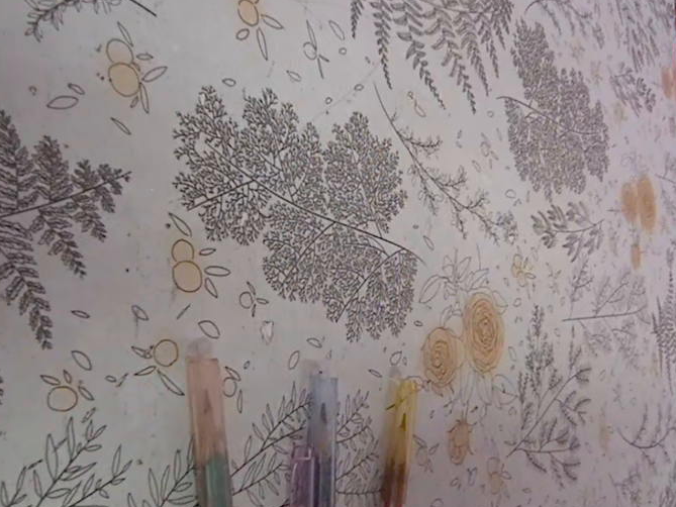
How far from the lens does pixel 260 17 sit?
0.826 feet

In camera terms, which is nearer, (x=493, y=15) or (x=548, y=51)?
(x=493, y=15)

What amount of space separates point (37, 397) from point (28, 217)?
44 mm

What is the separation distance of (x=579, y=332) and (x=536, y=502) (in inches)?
4.27

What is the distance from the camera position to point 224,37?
23.9cm

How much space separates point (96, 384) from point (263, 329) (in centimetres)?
6.1

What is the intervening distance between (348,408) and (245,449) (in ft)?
0.165

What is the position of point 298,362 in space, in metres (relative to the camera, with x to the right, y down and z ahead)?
(-0.014, 0.037, 0.247)

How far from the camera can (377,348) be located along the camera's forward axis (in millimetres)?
280

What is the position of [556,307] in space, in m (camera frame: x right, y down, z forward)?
(0.132, 0.031, 0.401)

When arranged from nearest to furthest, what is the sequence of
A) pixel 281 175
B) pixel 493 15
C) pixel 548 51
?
pixel 281 175
pixel 493 15
pixel 548 51

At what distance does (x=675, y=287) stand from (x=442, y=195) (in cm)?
33.7

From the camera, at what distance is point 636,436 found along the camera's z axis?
467 mm

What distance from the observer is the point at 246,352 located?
230 mm

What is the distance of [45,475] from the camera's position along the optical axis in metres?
0.180

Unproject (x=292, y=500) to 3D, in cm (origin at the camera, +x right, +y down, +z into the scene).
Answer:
(-1.5, 8.1, 23.6)

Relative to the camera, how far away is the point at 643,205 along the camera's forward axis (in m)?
0.525

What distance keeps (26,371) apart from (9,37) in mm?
83

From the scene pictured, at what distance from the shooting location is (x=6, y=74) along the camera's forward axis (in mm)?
185

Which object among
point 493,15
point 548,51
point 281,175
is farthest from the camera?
point 548,51

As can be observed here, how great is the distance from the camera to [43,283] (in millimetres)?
185
